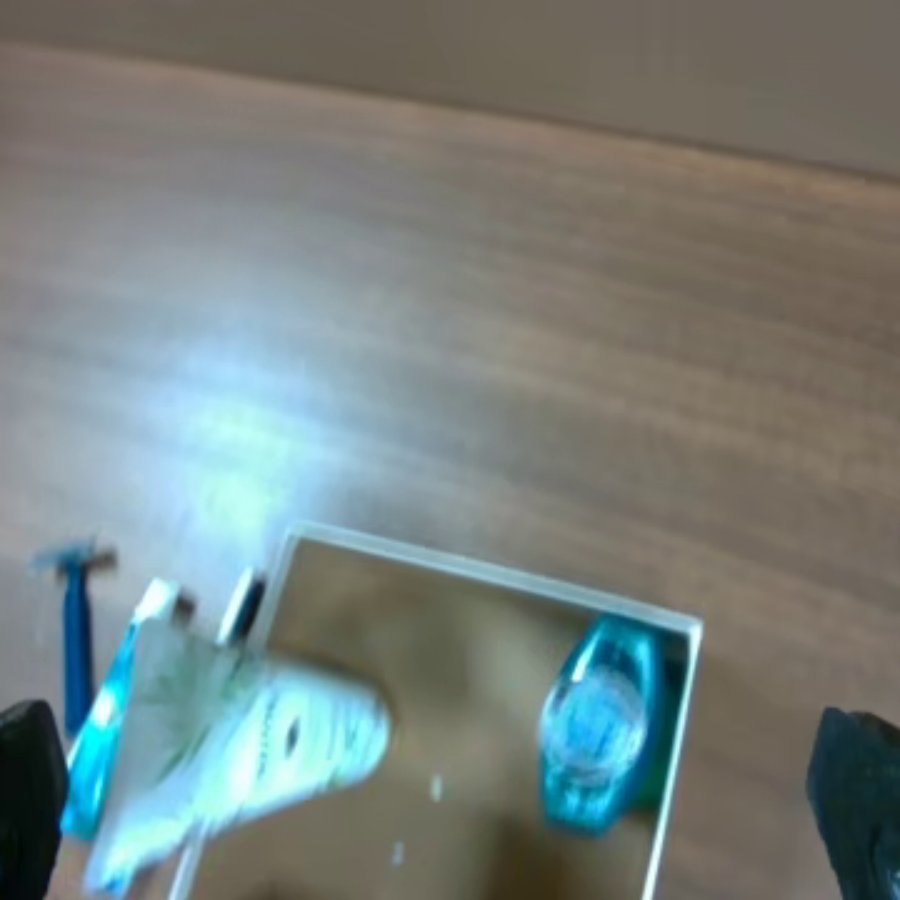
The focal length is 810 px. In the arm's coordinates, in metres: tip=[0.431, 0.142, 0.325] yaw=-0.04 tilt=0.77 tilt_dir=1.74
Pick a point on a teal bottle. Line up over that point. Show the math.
Teal bottle: pixel (601, 738)
Going straight down, the gripper lands at: (561, 727)
Gap right in the image ≈ 0.011 m
Gap up in the image ≈ -0.004 m
Image right, in the arm's axes = (cos(yaw), sin(yaw)) = (cos(-0.04), sin(-0.04)) = (0.999, -0.040)
Image up, in the arm's axes = (-sin(yaw), cos(yaw)) = (0.040, 0.999)
Move = gap right × image right + gap up × image up = 0.011 × (0.999, -0.040) + (-0.004) × (0.040, 0.999) = (0.011, -0.004) m
New position = tip + move = (0.431, 0.142) + (0.011, -0.004) = (0.442, 0.138) m
Distance to move = √(0.011² + (-0.004)²) = 0.012 m
Already lined up (within 0.02 m)? 0.012 < 0.02, so yes
